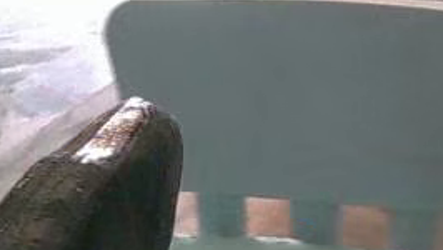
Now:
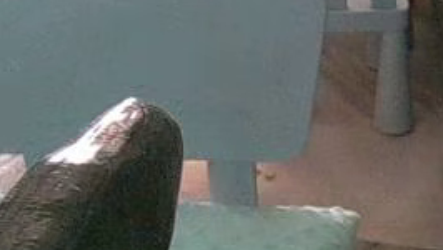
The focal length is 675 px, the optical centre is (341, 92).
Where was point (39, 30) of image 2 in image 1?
[230, 68]
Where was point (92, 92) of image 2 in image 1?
[276, 133]
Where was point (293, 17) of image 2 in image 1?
out of view
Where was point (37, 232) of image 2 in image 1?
on the gripper
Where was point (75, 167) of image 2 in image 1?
on the gripper
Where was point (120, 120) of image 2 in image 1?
on the gripper
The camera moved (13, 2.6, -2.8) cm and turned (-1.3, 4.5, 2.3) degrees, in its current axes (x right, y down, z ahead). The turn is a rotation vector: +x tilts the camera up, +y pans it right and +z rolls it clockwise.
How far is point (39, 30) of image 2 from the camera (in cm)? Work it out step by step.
Same point in image 1: (230, 68)
Lens distortion: small
With the camera's turn undone = (230, 68) rotated by (1.3, -4.5, -2.3) degrees = (173, 58)
Shift in x = 173 - 39 = 134 px
Pixels from centre = 173 - 341 = -168 px
Depth = (focal length * move right - pixels from centre * move ahead) / shift = (675 * 13 - (-168) * (-2.8)) / 134 = (8775 - 470.4) / 134 = 8304.6 / 134 = 62.0 cm
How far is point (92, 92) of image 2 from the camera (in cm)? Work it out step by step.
Same point in image 1: (276, 133)
Lens distortion: small
With the camera's turn undone = (276, 133) rotated by (1.3, -4.5, -2.3) degrees = (224, 122)
Shift in x = 224 - 92 = 132 px
Pixels from centre = 224 - 341 = -117 px
Depth = (focal length * move right - pixels from centre * move ahead) / shift = (675 * 13 - (-117) * (-2.8)) / 132 = (8775 - 327.6) / 132 = 8447.4 / 132 = 64.0 cm
